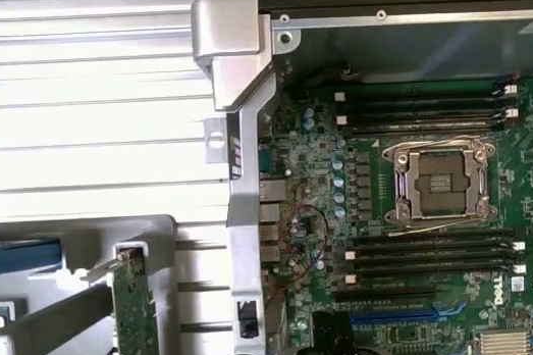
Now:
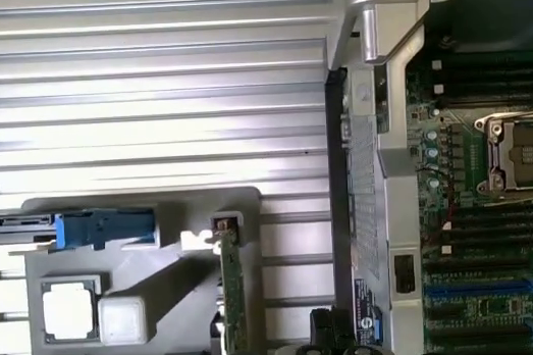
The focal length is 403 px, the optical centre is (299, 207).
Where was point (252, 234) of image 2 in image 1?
[166, 260]
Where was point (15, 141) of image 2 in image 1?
out of view
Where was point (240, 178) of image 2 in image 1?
[156, 205]
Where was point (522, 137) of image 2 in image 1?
[429, 166]
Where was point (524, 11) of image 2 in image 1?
[405, 50]
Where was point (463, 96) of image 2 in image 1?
[369, 126]
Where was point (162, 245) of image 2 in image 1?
[72, 273]
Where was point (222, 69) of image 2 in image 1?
[138, 99]
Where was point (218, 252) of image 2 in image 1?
[110, 284]
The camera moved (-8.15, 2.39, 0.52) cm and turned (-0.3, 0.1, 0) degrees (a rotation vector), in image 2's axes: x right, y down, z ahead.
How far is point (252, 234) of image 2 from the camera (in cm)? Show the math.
Same point in image 1: (166, 260)
Lens distortion: small
Corrected for the turn = (166, 260) rotated by (0.3, -0.1, 0) degrees = (165, 258)
Parallax in x = 165 − 252 = -87 px
Pixels from centre = 165 − 299 = -134 px
Depth = (focal length × move right − pixels from centre × move ahead) ÷ parallax = (403 × (-8.15) − (-134) × 0.52) ÷ (-87) = (-3284.45 − (-69.68)) ÷ (-87) = -3214.77 ÷ (-87) = 37.0 cm
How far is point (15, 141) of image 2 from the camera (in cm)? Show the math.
Same point in image 1: out of view, so can't triangulate
Estimated depth ≈ 37.1 cm
